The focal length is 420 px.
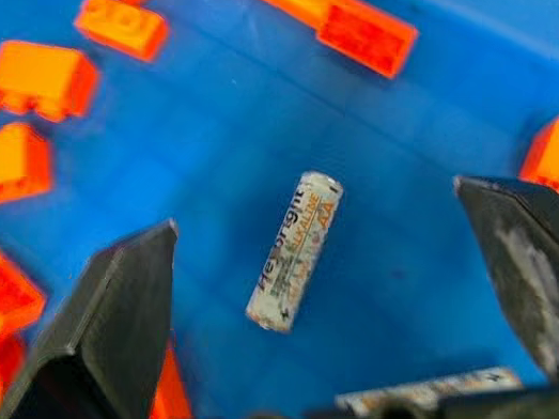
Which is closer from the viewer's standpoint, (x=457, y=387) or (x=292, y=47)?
(x=457, y=387)

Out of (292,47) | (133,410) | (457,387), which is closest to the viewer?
(133,410)

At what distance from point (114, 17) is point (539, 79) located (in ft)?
0.51

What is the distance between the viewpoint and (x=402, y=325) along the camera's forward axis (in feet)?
0.43

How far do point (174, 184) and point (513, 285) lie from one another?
0.11 meters

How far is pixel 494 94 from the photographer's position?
14.5 cm

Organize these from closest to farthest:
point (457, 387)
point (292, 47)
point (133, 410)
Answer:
point (133, 410), point (457, 387), point (292, 47)

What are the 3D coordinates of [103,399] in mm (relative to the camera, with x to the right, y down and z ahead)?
(-27, 29, 65)

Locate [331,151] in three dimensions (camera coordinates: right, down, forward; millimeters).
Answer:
(18, -20, 146)

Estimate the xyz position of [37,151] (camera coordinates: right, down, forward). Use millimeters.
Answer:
(-85, -21, 146)

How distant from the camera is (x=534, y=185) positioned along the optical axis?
81 millimetres

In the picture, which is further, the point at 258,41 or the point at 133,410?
the point at 258,41

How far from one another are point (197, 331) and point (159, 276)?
0.05 m

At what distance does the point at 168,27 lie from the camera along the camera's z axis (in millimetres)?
161

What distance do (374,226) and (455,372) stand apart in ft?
0.16

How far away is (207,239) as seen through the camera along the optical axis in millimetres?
143

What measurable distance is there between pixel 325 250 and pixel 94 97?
103 millimetres

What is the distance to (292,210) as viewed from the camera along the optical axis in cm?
12.9

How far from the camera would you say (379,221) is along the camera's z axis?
139 millimetres

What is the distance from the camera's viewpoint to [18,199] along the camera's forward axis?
0.482 feet

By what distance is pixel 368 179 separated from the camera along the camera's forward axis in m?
0.14

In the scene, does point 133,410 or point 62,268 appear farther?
point 62,268
